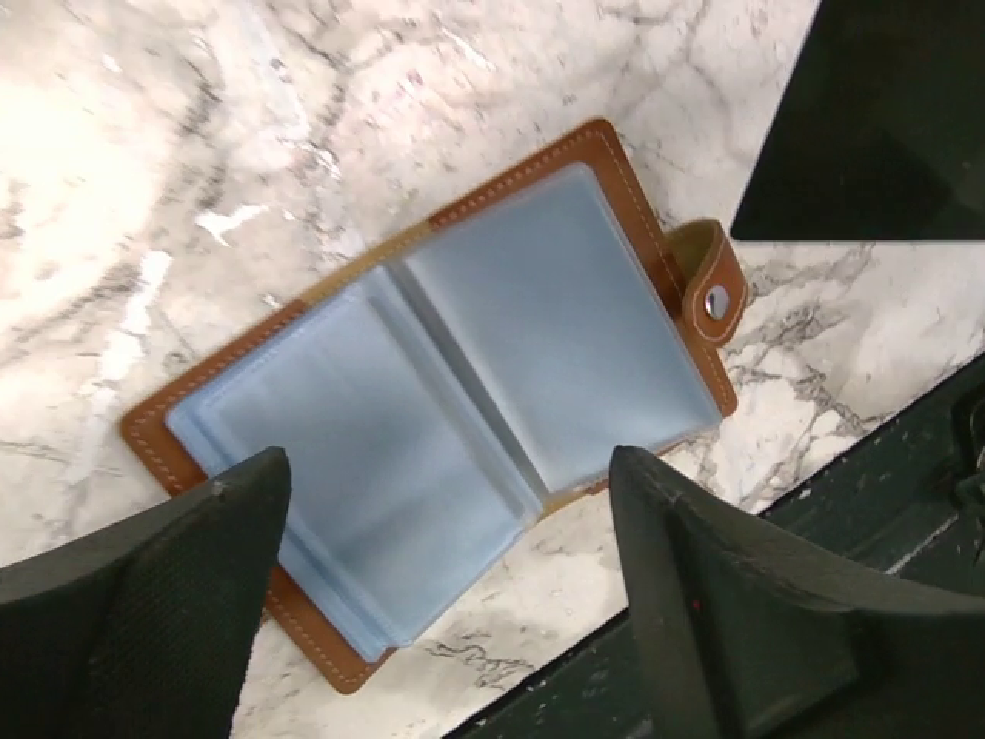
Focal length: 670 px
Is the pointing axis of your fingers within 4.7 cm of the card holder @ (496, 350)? yes
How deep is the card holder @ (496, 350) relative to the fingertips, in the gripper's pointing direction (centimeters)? 5.1 cm
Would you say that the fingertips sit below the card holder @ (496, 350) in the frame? yes
